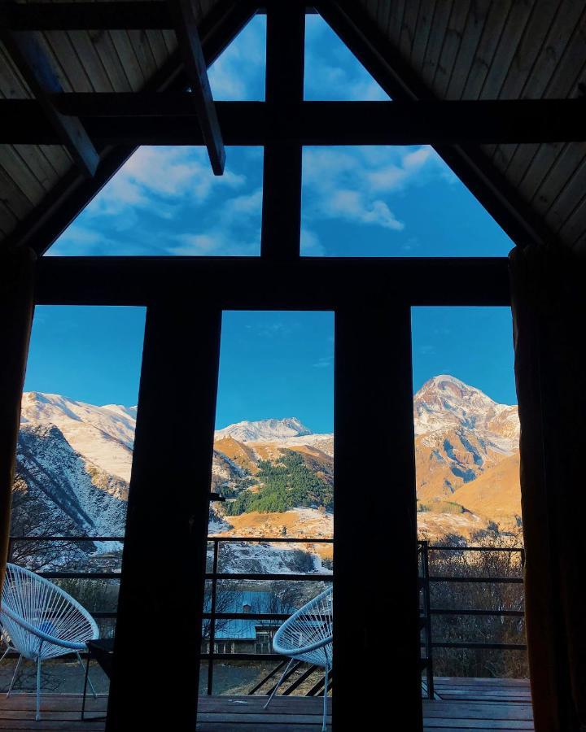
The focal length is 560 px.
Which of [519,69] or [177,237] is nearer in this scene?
[519,69]

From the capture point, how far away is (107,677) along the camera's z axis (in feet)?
8.38

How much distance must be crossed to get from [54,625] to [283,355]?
1809 mm

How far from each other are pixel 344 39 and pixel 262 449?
2.25 meters

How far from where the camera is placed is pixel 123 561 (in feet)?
8.15

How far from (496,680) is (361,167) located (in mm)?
2586

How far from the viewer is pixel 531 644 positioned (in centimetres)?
225

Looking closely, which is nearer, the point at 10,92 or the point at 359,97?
the point at 10,92

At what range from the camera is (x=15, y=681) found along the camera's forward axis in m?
2.68

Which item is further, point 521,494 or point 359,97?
point 359,97

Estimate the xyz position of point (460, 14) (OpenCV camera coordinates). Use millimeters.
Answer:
(733, -1542, 2447)

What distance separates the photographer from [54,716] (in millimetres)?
2557

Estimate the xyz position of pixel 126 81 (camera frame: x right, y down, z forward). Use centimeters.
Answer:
(-85, -146, 286)

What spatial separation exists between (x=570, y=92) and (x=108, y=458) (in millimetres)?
2562

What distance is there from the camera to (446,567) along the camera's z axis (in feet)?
8.52

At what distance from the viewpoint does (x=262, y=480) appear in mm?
2531

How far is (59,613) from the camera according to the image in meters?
2.85

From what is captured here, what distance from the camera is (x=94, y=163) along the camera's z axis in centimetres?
224

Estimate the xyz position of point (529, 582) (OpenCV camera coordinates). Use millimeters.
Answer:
(977, 897, 2309)

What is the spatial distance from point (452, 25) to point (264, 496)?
2.29 meters

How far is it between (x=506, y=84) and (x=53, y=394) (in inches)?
101
